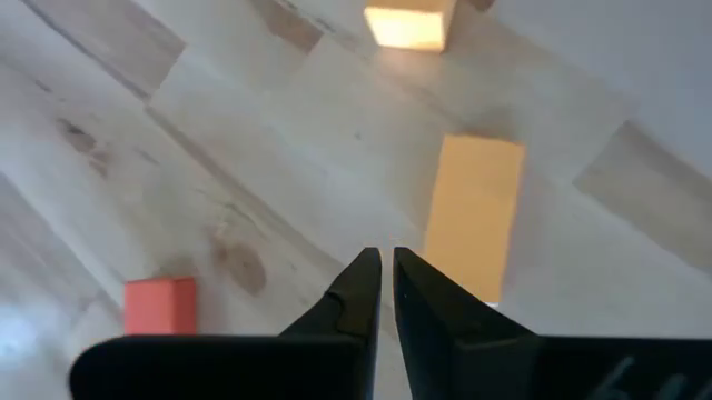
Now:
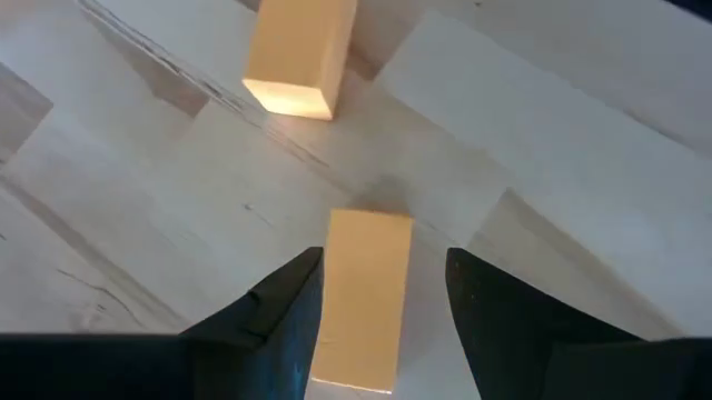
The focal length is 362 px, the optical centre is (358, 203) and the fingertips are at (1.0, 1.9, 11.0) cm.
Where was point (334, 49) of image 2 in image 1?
out of view
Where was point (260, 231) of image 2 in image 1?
[370, 158]
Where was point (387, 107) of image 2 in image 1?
[501, 37]
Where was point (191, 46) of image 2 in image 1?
out of view
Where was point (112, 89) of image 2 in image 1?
[235, 28]
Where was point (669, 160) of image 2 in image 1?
out of view
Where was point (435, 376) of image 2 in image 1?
[539, 294]
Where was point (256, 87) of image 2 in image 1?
[375, 17]
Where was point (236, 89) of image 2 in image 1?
[349, 24]
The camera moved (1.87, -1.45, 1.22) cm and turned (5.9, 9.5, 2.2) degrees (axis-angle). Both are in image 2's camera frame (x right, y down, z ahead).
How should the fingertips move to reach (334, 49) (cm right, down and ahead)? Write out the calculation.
Same point in image 1: out of view, so can't triangulate
Estimated depth ≈ 13.5 cm
Right of the camera = (x - centre x) * depth / focal length = (334 - 358) * 13.5 / 362 = -0.9 cm
Down from the camera = (y - centre y) * depth / focal length = (49 - 203) * 13.5 / 362 = -5.7 cm
Offset = (right, down, depth) - fingertips = (-0.9, -5.7, 13.5) - (1.0, 1.9, 11.0) = (-1.9, -7.6, 2.5) cm
Is that point where the fingertips would close? no
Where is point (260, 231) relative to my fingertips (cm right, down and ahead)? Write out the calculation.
Same point in image 1: (370, 158)
Lens distortion: small
Corrected for the turn = (370, 158) rotated by (-5.9, -9.5, -2.2) degrees = (309, 196)
Shift in x = 309 - 260 = 49 px
Pixels from centre = 309 - 358 = -49 px
Depth = (focal length * move right - pixels from centre * move ahead) / shift = (362 * 1.87 - (-49) * 1.22) / 49 = (676.94 - (-59.78)) / 49 = 736.72 / 49 = 15.0 cm
Right of the camera = (x - centre x) * depth / focal length = (260 - 358) * 15.0 / 362 = -4.1 cm
Down from the camera = (y - centre y) * depth / focal length = (231 - 203) * 15.0 / 362 = 1.2 cm
Offset = (right, down, depth) - fingertips = (-4.1, 1.2, 15.0) - (1.0, 1.9, 11.0) = (-5.1, -0.7, 4.0) cm
Is that point where the fingertips would close? no
